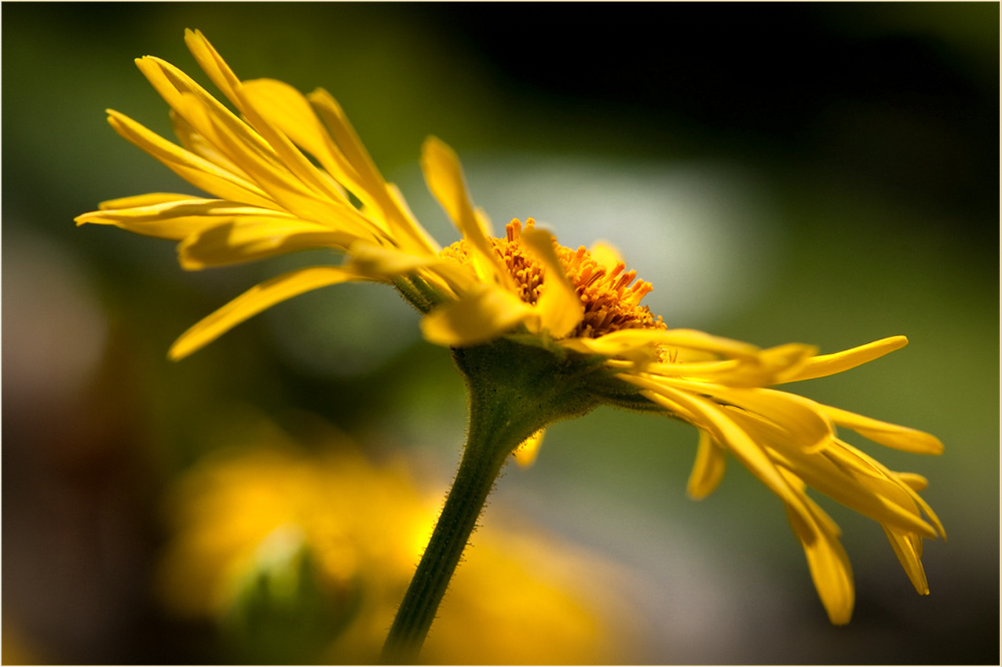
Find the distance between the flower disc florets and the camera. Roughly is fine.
Approx. 3in
